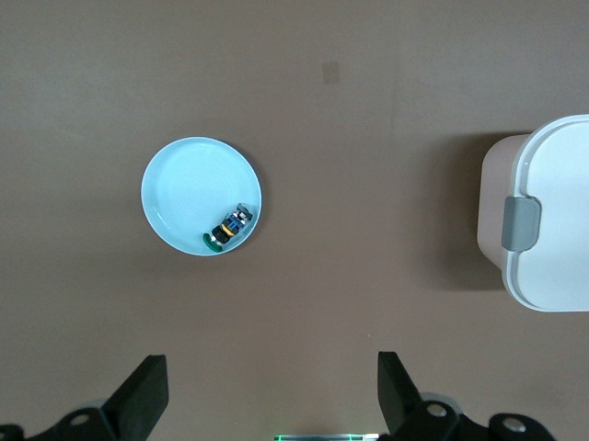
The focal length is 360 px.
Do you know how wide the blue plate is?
18.8 centimeters

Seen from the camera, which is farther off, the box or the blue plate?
the blue plate

